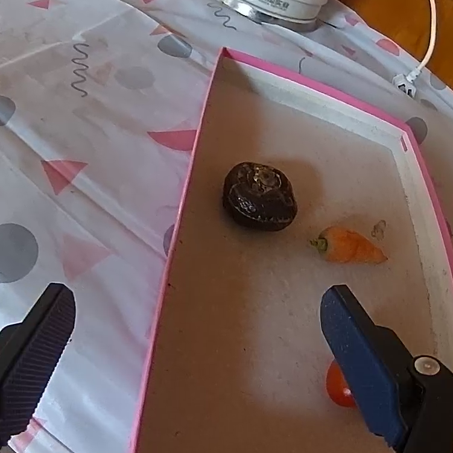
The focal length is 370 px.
1. Let's figure out how wide the dark brown fruit @ (x=258, y=192) is. Answer in centimeters. Round it.
4
2. In terms of distance to the camera, which is greater: the carrot @ (x=338, y=243) or the pink-edged tray?
carrot
3. How far would I have to move to get from the tomato @ (x=335, y=388) to the dark brown fruit @ (x=258, y=192) in a straight line (centimeters)? Round it.
11
4. what depth is the tomato at
Answer in centimeters. Round it.
14
5. How far is the carrot @ (x=338, y=243) from the pink-edged tray @ (x=241, y=442) (centimeters)? Round it.
12
6. Compute the depth of the dark brown fruit @ (x=258, y=192) in camera coordinates. Answer in centimeters. Round it.
19
